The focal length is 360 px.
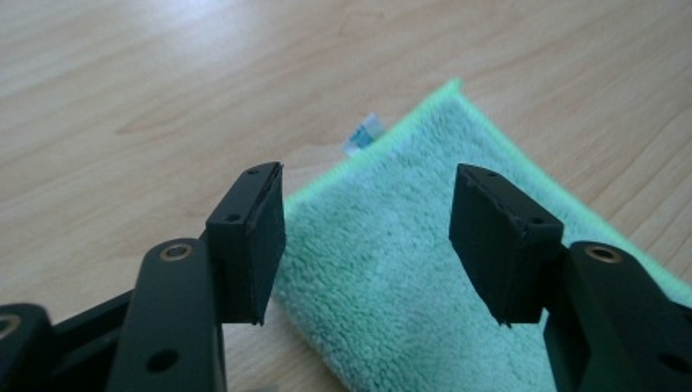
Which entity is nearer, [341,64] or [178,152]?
[178,152]

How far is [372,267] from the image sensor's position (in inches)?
5.36

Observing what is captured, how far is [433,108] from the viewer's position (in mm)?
177

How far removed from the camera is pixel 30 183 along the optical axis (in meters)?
0.151

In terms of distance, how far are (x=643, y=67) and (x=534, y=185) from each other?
0.120m

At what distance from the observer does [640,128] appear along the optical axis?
19.0 centimetres

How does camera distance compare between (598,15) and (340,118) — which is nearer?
(340,118)

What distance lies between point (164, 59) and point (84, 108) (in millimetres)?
45

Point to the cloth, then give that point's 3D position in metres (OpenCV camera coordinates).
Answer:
(423,270), at (0.030, 0.029, 0.138)

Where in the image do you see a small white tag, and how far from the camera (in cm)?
(364, 133), 17.4 cm

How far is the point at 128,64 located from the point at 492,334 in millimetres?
209

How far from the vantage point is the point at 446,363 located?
121 mm

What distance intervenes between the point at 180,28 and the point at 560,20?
0.228 metres

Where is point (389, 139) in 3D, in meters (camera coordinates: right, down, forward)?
(0.020, -0.027, 0.167)

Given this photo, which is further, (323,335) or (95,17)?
(95,17)

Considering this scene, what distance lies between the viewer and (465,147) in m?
0.171

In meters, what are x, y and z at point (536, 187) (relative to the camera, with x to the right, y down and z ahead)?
(0.090, -0.004, 0.168)

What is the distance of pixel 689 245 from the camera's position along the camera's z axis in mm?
164

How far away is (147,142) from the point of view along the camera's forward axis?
16.4cm
